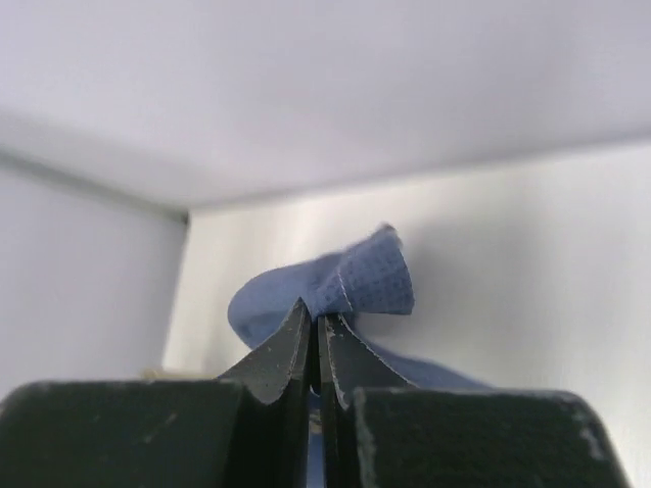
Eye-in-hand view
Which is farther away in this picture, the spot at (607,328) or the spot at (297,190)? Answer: The spot at (297,190).
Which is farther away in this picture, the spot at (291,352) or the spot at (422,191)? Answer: The spot at (422,191).
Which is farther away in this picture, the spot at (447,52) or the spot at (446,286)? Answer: The spot at (446,286).
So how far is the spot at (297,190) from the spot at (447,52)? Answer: Estimated: 15.2 in.
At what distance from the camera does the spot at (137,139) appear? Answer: It's about 21.7 in away.
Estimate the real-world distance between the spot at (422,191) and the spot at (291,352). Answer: 18.9 in or so.
